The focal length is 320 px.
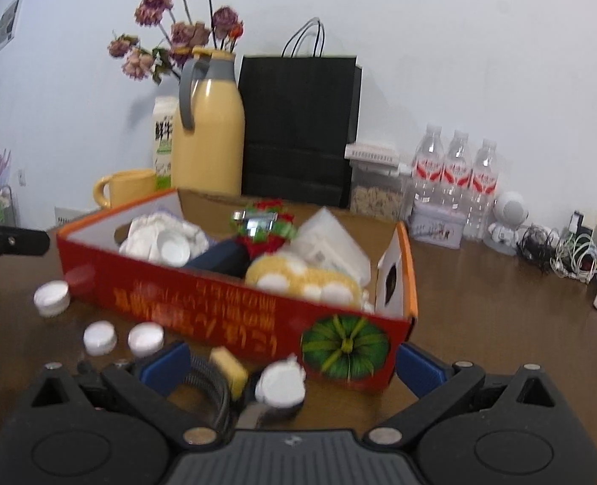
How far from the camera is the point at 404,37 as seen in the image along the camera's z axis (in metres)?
0.573

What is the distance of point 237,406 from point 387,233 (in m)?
0.290

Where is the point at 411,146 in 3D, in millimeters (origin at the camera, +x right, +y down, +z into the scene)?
(253, -219, 654)

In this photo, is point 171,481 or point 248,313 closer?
point 171,481

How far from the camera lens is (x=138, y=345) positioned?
8.55 inches

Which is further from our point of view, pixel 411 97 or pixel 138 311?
pixel 411 97

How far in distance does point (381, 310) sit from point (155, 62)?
703 millimetres

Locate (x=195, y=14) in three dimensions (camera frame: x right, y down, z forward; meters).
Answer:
(-0.281, -0.649, 0.681)

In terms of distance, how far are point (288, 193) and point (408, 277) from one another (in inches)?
17.37

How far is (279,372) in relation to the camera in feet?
0.605

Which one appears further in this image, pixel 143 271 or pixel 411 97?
pixel 411 97

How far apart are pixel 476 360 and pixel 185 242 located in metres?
0.319

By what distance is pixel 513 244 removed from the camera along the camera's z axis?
0.594m

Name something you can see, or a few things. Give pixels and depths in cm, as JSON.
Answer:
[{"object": "black paper bag", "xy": [298, 129], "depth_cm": 61.0}, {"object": "yellow thermos jug", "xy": [209, 133], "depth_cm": 51.6}, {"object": "red box", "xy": [217, 307], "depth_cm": 21.4}]

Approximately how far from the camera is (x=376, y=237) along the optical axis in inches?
15.82

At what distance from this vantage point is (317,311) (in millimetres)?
194

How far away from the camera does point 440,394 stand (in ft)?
0.224

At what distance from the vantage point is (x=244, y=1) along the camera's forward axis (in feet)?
2.093
